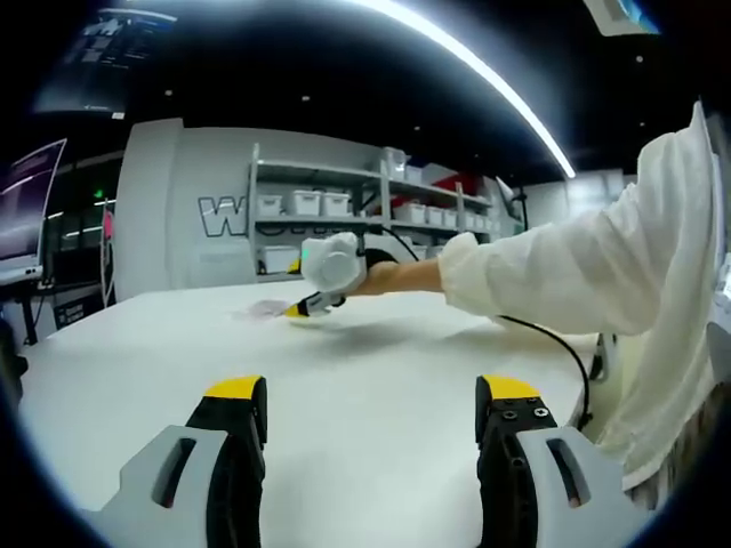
Prompt: Check if pixel (213, 267) is closer to camera than pixel (532, 363). Write 1 for yes and 0 for no.
Response: 0

Prompt: Tell me how far into the scene pixel (217, 341) sits, measured from the camera. A rough figure will do.
Response: 0.3 m

Prompt: In this photo, does pixel (250, 137) lie less than 1 m from the point the shot was taken from? Write 1 for yes and 0 for no.
Response: 0

Prompt: Guess how far pixel (242, 225) is from the lens. A rough figure will do.
Response: 2.3 m

Prompt: pixel (474, 79) further than 0.8 m from cam
Write 1 for yes and 0 for no.
Response: 1

Prompt: Estimate the distance between the camera and pixel (414, 199). A rough figure will do.
Response: 3.3 m

